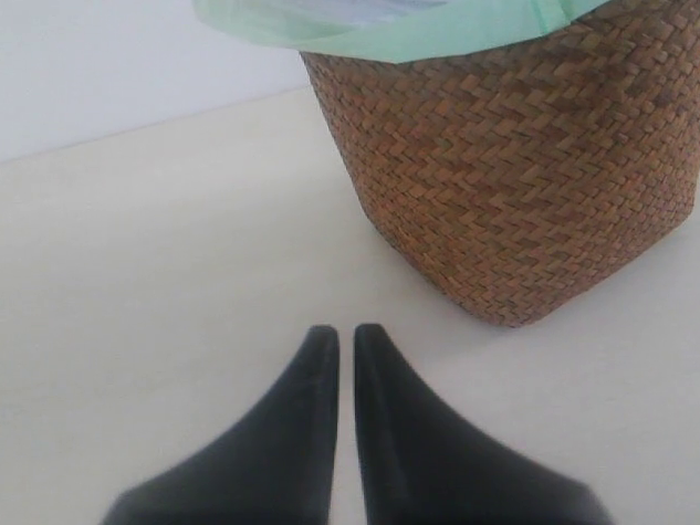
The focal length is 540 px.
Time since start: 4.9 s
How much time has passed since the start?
4.9 seconds have passed since the start.

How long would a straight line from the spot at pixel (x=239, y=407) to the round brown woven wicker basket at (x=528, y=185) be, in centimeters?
The estimated distance from the round brown woven wicker basket at (x=528, y=185) to the spot at pixel (x=239, y=407) is 20.3 cm.

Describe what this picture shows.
A brown woven basket with a pale green liner over its rim stands on a pale surface, with two dark gripper fingers in front of it.

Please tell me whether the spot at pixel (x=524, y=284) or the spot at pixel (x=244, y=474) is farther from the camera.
In this photo, of the spot at pixel (x=524, y=284) and the spot at pixel (x=244, y=474), the more distant one is the spot at pixel (x=524, y=284).

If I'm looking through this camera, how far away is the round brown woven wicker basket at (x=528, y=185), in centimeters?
The estimated depth of the round brown woven wicker basket at (x=528, y=185) from the camera is 24.8 cm.

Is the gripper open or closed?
Nearly closed, with a slight gap.

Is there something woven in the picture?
Yes, there is a brown woven basket.

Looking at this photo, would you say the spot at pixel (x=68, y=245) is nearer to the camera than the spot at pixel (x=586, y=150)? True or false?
False

